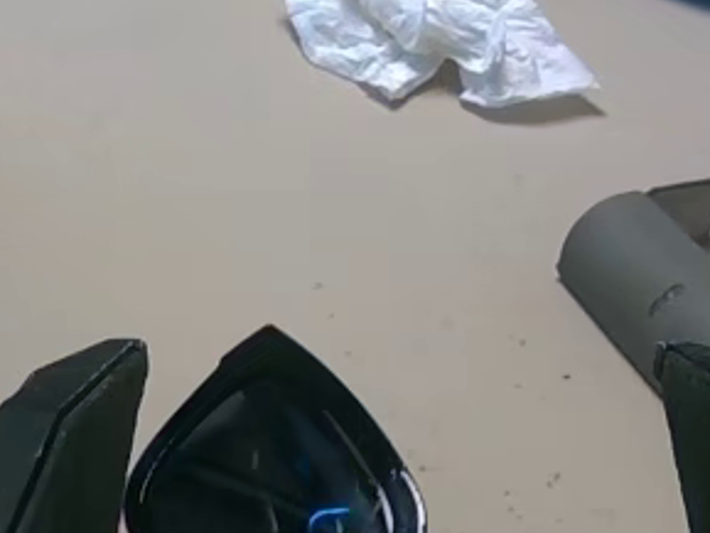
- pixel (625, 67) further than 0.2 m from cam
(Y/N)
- Y
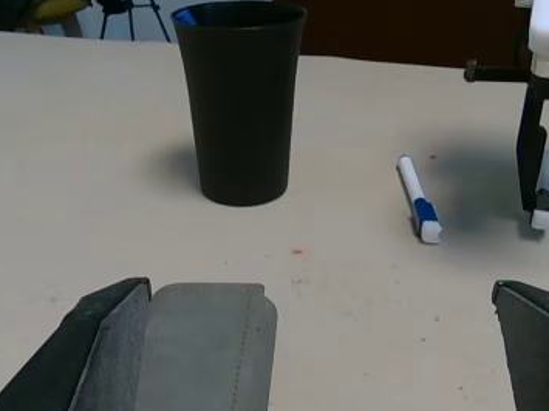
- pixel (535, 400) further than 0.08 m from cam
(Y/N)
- Y
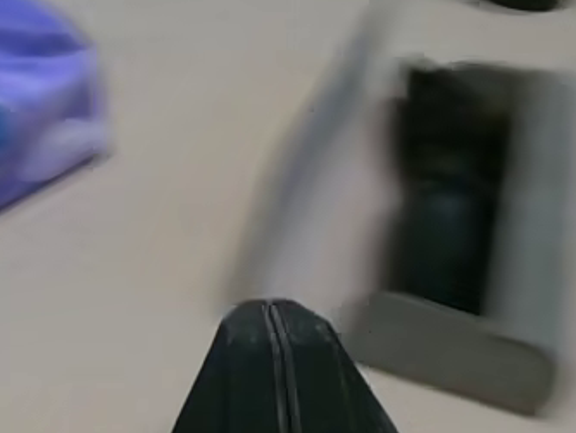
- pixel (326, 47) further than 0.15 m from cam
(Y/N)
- Y
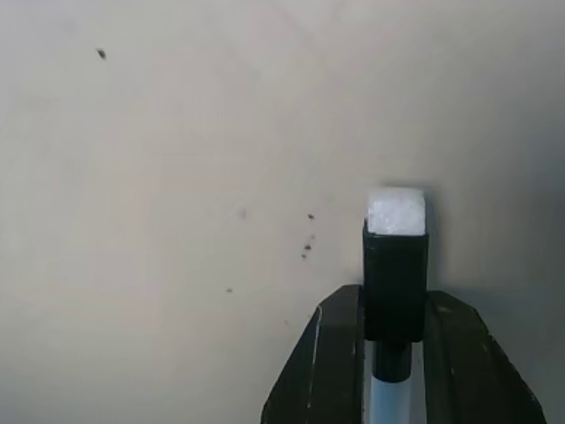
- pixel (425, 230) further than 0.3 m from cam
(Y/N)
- N
